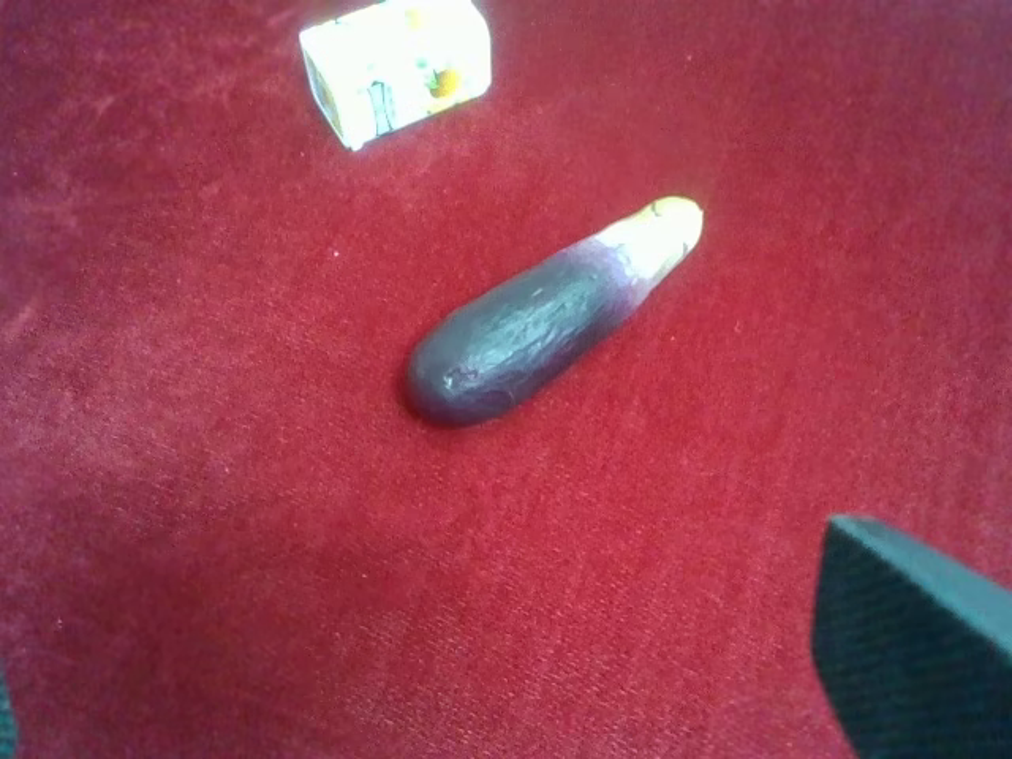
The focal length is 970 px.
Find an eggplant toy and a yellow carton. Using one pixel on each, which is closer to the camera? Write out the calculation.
Eggplant toy: at (547, 324), depth ≈ 36.6 cm
Yellow carton: at (396, 64), depth ≈ 43.5 cm
Depths: 36.6 < 43.5
Closer to the camera: eggplant toy
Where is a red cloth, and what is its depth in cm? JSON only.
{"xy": [190, 475], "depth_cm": 38.0}
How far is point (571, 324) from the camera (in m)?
0.370
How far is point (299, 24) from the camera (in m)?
0.496
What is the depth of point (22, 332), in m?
0.409
